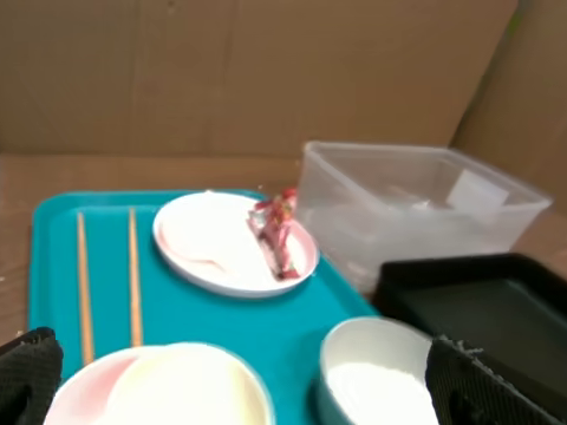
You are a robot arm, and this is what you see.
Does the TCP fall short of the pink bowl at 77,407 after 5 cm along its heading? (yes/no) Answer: Yes.
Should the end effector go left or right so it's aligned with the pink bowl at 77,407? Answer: Left.
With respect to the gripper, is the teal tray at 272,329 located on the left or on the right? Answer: Right.
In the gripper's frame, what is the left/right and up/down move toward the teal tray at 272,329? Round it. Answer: Right: 2 cm, down: 18 cm.
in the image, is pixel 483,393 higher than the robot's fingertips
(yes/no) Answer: No.
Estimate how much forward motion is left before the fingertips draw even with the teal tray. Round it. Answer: About 20 cm.
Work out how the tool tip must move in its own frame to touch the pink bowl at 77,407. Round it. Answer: Left: 9 cm, down: 11 cm, forward: 7 cm.
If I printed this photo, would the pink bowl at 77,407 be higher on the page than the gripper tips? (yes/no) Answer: No.
